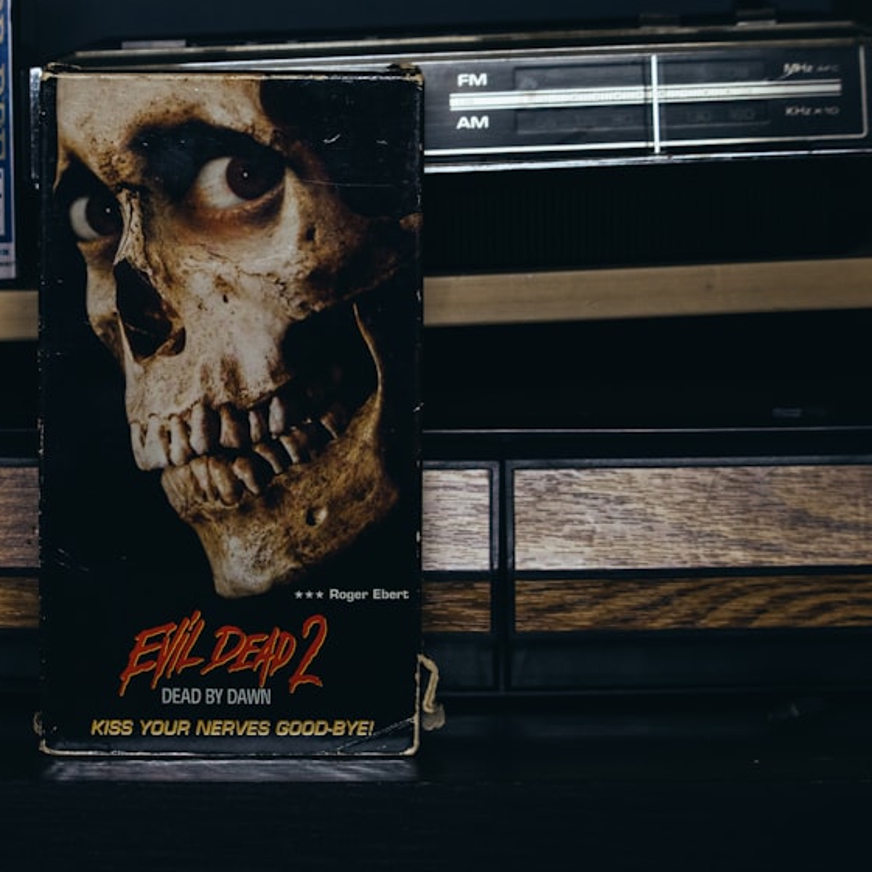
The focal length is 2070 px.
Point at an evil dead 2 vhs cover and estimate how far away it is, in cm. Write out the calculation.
Pixel: (229, 414)
Edges: (229, 73), (229, 754)
Apparent size = 754 - 73 = 681 px
Real size ≈ 19.3 cm
Depth = focal length · real size / apparent size = 2070 · 19.3 / 681 = 58.7 cm
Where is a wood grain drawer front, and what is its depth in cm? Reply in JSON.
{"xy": [706, 515], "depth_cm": 60.9}
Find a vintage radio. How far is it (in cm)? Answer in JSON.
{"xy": [627, 136], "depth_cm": 60.2}
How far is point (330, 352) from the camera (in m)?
0.584
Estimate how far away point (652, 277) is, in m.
0.600
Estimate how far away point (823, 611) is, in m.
0.611
